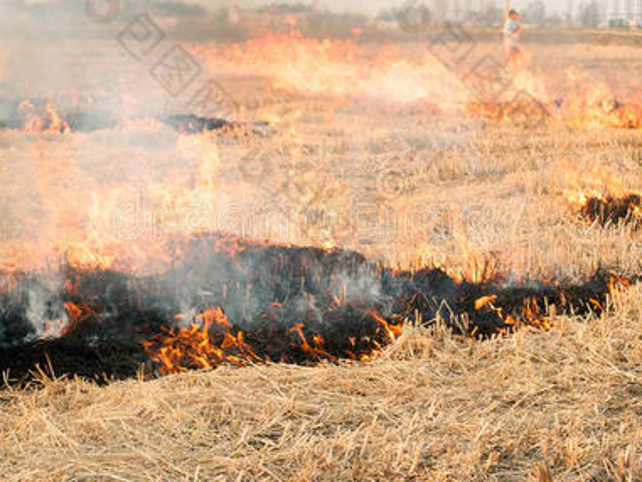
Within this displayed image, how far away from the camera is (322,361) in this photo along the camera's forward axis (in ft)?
16.4

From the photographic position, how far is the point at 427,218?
856 cm

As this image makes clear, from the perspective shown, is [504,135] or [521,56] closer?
[504,135]

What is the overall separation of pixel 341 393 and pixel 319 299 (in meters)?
1.61

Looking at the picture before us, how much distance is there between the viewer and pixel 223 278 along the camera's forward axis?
6194mm

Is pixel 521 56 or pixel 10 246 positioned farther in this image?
pixel 521 56

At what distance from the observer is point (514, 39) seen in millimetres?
20282

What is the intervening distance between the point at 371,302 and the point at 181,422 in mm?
2117

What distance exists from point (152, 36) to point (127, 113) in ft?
30.8

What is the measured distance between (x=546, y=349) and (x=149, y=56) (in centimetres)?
2666

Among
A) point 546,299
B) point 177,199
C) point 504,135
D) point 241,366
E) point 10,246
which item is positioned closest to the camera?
point 241,366

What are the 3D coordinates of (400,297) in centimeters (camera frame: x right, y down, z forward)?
(56, 40, 595)

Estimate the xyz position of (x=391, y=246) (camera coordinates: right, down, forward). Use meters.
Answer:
(0.64, 0.05, 7.56)

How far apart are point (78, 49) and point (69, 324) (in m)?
34.8

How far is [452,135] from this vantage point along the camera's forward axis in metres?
14.1

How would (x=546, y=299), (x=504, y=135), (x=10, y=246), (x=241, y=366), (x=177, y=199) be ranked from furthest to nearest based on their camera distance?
(x=504, y=135)
(x=177, y=199)
(x=10, y=246)
(x=546, y=299)
(x=241, y=366)

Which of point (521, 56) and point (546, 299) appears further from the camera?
point (521, 56)

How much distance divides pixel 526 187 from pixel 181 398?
21.5 ft

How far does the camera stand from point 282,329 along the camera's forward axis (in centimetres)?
554

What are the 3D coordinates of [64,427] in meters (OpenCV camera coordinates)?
(-1.24, 0.90, 4.07)

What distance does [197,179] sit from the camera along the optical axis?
10.0m

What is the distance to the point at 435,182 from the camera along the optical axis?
10661 mm

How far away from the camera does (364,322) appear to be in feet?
18.3
